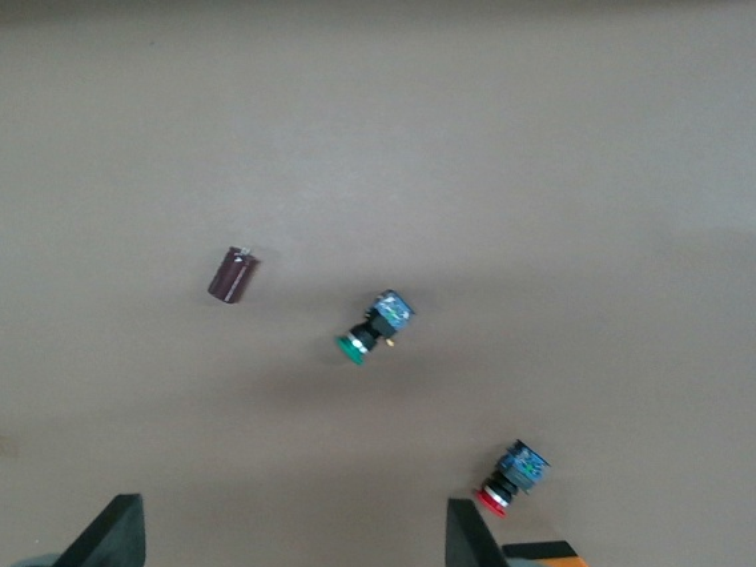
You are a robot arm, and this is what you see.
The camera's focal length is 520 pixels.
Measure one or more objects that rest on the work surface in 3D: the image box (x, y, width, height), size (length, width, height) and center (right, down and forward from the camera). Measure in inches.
- dark brown cylinder: [208, 246, 52, 57]; [2.2, 1.2, 1.0]; [-5.7, -0.3, 20.2] in

